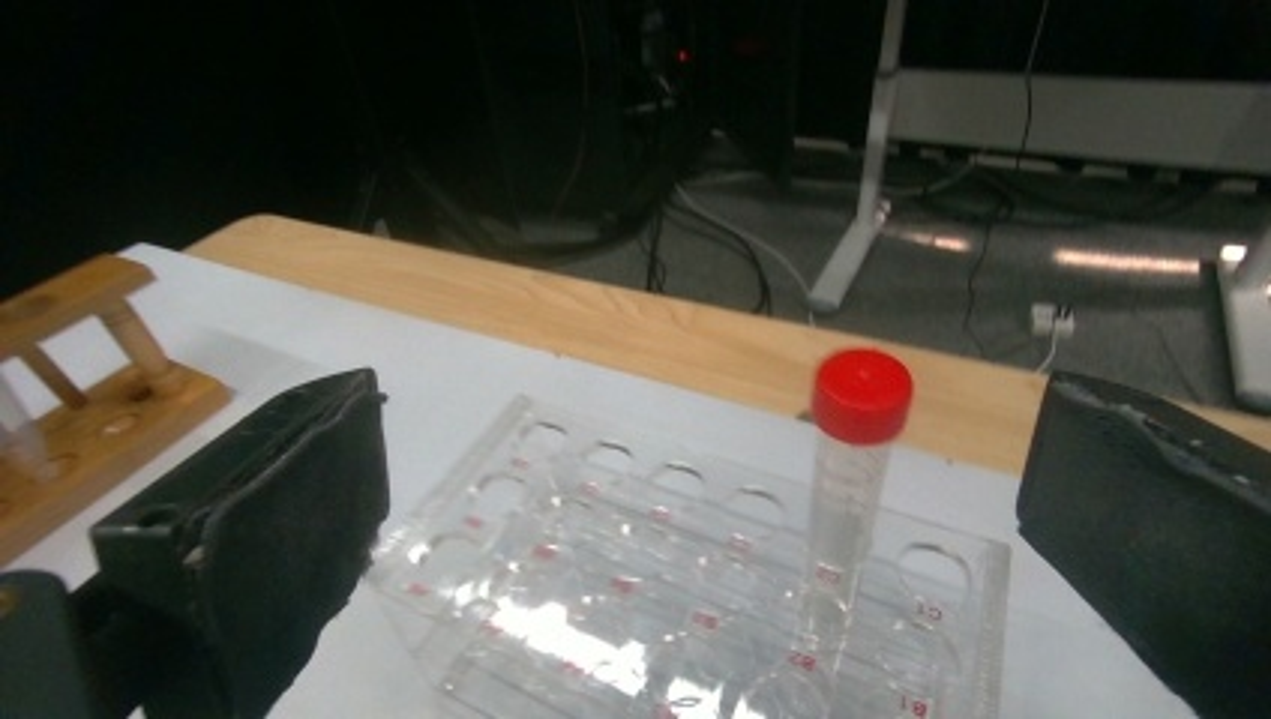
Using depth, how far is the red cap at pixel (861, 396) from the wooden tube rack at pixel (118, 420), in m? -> approx. 0.366 meters
